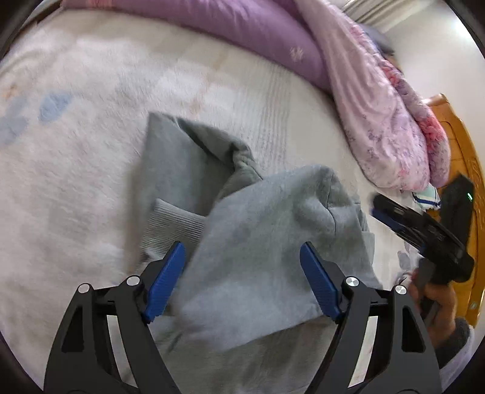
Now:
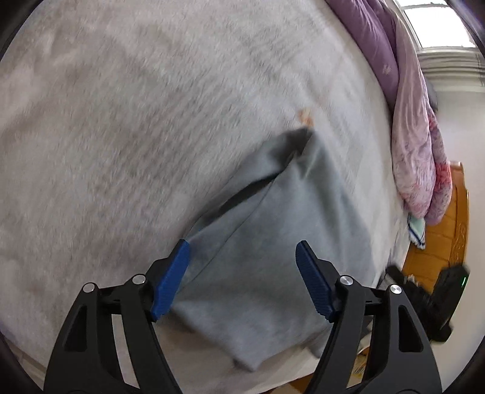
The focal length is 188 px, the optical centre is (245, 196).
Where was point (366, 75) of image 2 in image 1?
[271, 80]
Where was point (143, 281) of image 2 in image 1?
on the gripper
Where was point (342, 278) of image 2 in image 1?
on the gripper
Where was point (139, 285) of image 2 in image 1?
on the gripper
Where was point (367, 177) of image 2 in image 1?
hidden
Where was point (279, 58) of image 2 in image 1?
[87, 215]
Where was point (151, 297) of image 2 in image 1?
on the gripper
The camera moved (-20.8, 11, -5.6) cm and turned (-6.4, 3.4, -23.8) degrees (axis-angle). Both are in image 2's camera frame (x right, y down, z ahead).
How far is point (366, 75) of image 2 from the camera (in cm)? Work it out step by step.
In image 1: (271, 80)
Lens distortion: too large to triangulate
Estimated depth ≈ 35.2 cm
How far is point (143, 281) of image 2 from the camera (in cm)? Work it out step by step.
In image 1: it moves with the camera, so can't triangulate
Estimated depth ≈ 6.8 cm
